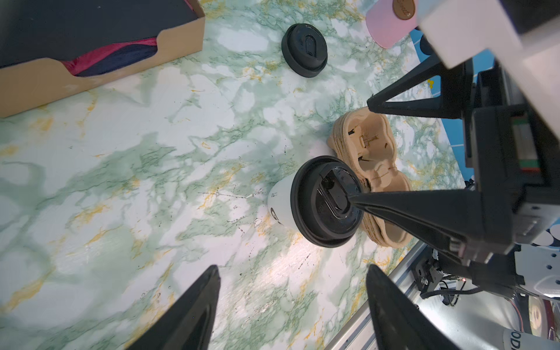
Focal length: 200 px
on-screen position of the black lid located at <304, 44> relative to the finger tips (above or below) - above
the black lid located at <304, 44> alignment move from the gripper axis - 2.7 cm right and 10.9 cm up
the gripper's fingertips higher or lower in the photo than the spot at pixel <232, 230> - lower
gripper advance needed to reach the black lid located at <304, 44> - 33.3 cm
